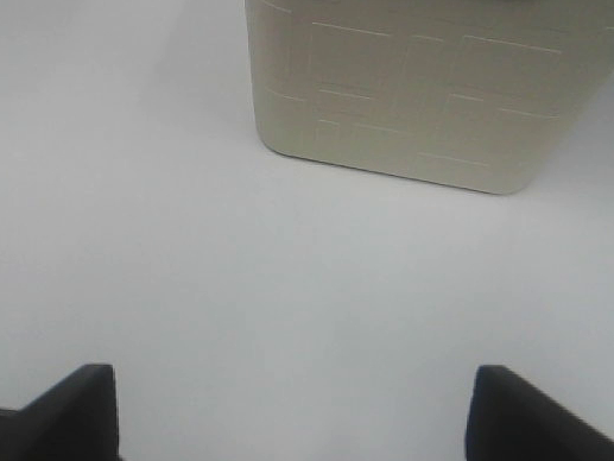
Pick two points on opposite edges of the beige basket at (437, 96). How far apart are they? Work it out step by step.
Real span ≈ 22.8 cm
Opposite edges: (252, 91), (595, 91)
Span in pixels = 595 - 252 = 343 px
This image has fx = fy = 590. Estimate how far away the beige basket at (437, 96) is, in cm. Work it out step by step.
Depth = focal length * real span / span in pixels = 590 * 22.8 / 343 = 39.2 cm
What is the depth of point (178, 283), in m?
0.412
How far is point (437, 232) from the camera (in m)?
0.456
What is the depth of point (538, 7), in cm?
32.8
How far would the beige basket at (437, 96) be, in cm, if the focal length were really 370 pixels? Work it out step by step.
Depth = focal length * real span / span in pixels = 370 * 22.8 / 343 = 24.6 cm
